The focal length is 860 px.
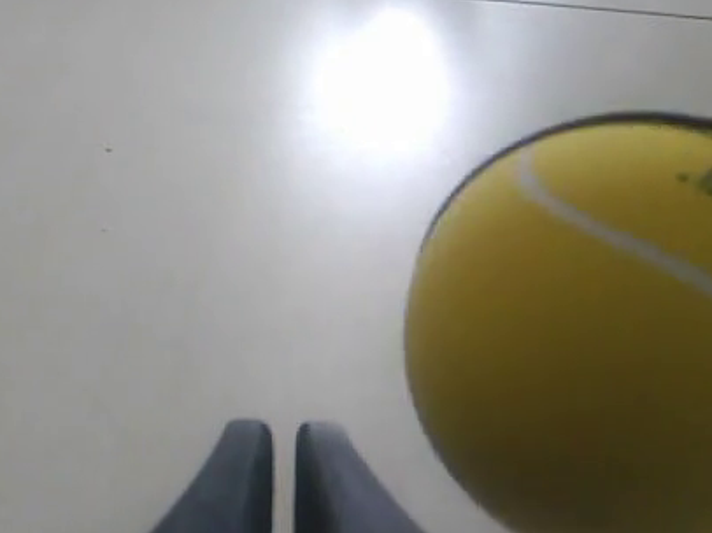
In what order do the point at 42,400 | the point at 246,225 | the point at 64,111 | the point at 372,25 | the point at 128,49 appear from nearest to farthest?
the point at 42,400
the point at 246,225
the point at 64,111
the point at 128,49
the point at 372,25

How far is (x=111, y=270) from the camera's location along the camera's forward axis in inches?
15.23

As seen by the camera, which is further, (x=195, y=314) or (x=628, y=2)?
(x=628, y=2)

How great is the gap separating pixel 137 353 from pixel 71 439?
49 mm

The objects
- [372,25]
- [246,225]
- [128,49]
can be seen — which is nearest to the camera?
[246,225]

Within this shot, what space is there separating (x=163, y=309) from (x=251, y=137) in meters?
0.156

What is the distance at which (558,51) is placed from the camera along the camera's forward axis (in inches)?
25.21

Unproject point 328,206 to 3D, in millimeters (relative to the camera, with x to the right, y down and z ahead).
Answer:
(-14, -32, 451)

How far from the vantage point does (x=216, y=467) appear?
98mm

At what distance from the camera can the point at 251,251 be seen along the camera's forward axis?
1.350 ft

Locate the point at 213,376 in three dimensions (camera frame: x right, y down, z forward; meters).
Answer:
(-0.058, 0.045, 0.346)

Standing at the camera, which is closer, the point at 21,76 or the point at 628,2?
the point at 21,76

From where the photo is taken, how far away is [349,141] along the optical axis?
506 millimetres

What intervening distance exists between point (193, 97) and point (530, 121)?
210 mm

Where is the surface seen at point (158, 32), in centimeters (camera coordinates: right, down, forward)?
(-13.5, -16.0, 58.8)

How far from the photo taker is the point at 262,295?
38.8 centimetres

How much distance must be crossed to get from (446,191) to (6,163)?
234 mm

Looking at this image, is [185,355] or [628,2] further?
[628,2]

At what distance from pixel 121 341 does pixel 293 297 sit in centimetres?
8.0

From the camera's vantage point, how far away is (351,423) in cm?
33.6

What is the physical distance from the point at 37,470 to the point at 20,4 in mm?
409

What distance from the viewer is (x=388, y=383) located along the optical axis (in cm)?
35.6

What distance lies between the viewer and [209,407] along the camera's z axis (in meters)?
0.333
